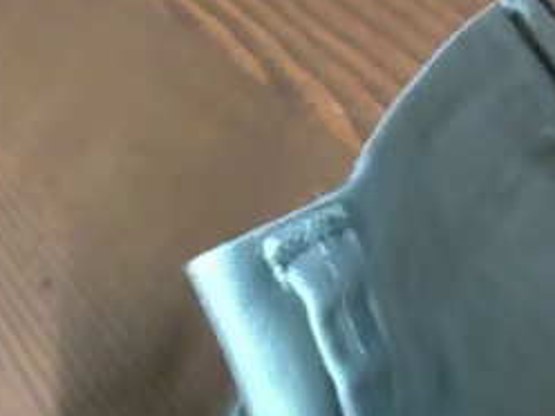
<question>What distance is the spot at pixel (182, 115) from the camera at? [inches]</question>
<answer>about 13.6 in</answer>
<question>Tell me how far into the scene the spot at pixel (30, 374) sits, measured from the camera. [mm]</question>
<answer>about 333 mm</answer>
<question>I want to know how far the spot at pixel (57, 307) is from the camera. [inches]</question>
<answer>about 13.3 in</answer>
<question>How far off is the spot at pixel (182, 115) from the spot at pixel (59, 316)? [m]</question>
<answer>about 0.109 m</answer>
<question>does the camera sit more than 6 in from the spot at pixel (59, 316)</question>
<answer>yes</answer>
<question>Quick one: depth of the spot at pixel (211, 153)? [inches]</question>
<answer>about 13.1 in</answer>
